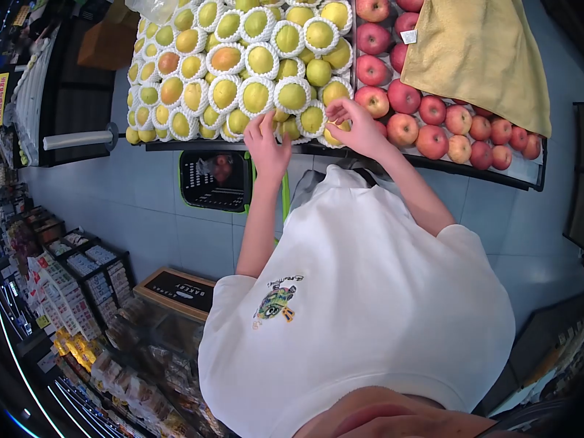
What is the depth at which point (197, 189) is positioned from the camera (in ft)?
4.590

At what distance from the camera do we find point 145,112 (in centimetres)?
51.6

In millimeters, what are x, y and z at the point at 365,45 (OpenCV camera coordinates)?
(162, -369, 357)

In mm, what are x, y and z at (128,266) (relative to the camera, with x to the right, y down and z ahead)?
(-1944, 604, 2122)

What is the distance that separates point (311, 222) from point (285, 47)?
1.218 feet

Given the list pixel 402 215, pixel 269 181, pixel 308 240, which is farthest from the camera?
pixel 269 181

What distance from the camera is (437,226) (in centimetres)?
38.5

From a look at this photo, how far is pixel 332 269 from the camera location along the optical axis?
0.920ft

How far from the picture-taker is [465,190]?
1.267 meters

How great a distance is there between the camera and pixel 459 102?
0.410 m

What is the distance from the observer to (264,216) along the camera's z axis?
1.562 feet

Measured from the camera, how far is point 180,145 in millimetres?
758

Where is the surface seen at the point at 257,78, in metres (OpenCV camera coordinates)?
(-0.072, -0.302, 0.411)

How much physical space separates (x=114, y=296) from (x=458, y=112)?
3.047 m

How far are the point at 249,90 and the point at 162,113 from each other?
11.46 inches

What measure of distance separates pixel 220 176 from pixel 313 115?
123.2 centimetres

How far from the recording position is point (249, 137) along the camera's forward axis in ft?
1.405

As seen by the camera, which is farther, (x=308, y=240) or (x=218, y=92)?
(x=218, y=92)

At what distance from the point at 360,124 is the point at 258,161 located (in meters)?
0.219

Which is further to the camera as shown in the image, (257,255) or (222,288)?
(257,255)

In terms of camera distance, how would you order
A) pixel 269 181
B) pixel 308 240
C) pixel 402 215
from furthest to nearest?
pixel 269 181
pixel 402 215
pixel 308 240

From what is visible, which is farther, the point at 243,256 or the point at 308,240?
the point at 243,256

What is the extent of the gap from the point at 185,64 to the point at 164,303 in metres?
1.597
